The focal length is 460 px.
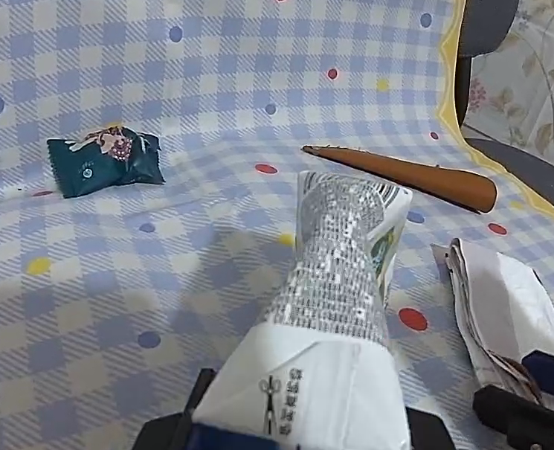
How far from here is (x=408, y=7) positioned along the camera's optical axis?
0.378 meters

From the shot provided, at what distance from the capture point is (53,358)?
0.520ft

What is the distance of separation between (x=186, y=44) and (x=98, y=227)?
6.03 inches

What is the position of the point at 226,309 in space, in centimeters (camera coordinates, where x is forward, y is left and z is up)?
(19.8, 2.2, -3.7)

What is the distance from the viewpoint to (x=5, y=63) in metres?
0.234

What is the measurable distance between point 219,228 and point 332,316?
6.29 inches

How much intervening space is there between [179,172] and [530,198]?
0.297 metres

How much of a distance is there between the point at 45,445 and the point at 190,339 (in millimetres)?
71

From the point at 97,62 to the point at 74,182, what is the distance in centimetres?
8.1

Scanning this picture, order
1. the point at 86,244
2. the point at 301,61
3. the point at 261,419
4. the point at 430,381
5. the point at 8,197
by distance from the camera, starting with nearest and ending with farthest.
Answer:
the point at 261,419 < the point at 430,381 < the point at 86,244 < the point at 8,197 < the point at 301,61

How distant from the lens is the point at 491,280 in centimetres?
23.6

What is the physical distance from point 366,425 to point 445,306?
0.164 metres

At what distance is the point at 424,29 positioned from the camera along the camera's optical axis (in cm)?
40.0

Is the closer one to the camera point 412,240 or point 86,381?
point 86,381

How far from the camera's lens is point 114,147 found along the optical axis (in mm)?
286

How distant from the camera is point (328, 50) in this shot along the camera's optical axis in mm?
370

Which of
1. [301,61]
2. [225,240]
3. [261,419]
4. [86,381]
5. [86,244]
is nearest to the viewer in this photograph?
[261,419]

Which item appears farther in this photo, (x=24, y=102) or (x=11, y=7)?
(x=24, y=102)

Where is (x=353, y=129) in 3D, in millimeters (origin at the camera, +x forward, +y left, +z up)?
(398, -67, 85)

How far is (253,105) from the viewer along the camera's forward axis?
362mm

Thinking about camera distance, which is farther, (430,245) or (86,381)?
(430,245)

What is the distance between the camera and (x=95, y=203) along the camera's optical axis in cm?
25.6

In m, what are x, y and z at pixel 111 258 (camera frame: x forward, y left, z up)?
(0.209, 0.080, -0.015)
